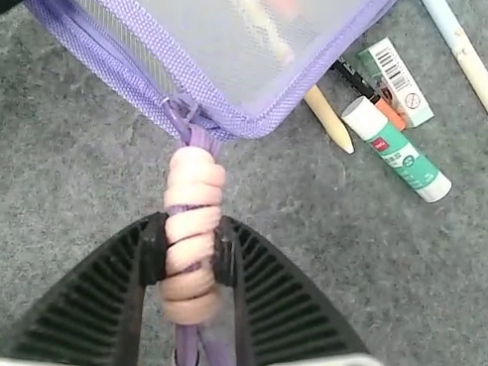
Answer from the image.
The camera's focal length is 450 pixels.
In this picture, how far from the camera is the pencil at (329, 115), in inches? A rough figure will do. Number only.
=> 11
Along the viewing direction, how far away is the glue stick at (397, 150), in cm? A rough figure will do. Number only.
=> 28
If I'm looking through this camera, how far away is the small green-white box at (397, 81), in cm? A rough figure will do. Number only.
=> 28
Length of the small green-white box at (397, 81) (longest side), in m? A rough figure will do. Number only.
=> 0.06
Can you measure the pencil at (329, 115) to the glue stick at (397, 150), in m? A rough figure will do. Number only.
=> 0.05
